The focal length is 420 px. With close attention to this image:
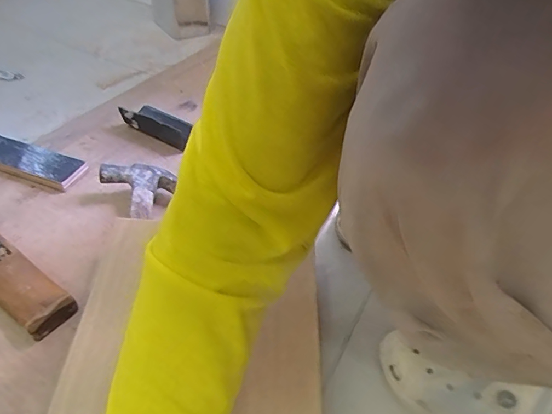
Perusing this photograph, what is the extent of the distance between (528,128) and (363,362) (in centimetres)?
41.4

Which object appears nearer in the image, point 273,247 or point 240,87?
point 240,87

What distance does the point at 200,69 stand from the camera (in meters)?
0.971

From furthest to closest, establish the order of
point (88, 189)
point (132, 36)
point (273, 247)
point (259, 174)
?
point (132, 36)
point (88, 189)
point (273, 247)
point (259, 174)

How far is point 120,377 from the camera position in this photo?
27.2 centimetres

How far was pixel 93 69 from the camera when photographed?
0.984 metres

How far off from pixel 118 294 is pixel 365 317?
29.5 centimetres

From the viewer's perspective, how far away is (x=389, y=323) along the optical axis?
1.725 feet

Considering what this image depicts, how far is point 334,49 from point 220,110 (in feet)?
0.258

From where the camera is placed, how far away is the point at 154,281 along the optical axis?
277mm

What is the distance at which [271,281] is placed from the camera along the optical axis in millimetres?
295

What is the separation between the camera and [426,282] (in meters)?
0.175

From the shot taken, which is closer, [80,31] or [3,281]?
[3,281]

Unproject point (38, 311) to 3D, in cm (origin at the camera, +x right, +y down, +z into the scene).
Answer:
(-25.5, 11.2, 44.3)

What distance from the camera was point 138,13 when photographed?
1133 mm

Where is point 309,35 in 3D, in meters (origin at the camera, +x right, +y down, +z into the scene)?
(0.018, -0.093, 0.229)

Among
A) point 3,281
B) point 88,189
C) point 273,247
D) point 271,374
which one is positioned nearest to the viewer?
point 273,247

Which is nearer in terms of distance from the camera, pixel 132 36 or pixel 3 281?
pixel 3 281

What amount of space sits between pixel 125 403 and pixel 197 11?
1070 millimetres

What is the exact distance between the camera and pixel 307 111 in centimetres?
24.4

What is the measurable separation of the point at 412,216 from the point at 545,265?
1.82 inches

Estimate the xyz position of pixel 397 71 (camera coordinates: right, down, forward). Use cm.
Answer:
(4.4, -4.9, 15.4)

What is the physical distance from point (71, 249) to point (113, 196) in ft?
0.348
